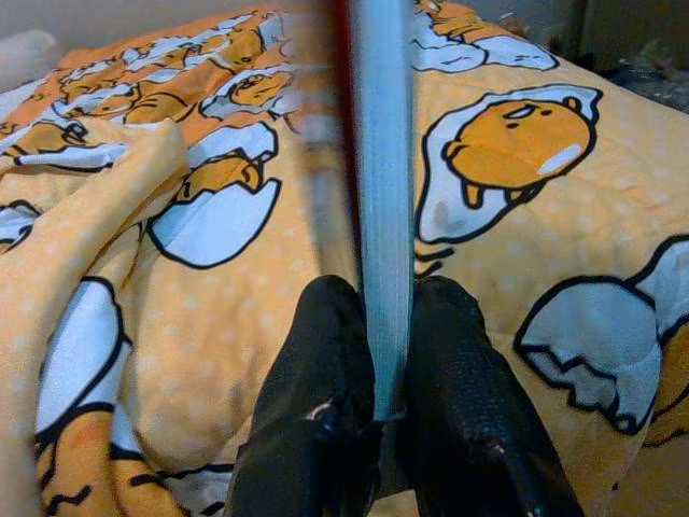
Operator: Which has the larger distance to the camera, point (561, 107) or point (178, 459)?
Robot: Point (561, 107)
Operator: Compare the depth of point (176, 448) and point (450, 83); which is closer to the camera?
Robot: Point (176, 448)
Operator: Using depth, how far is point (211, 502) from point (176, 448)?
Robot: 43 mm
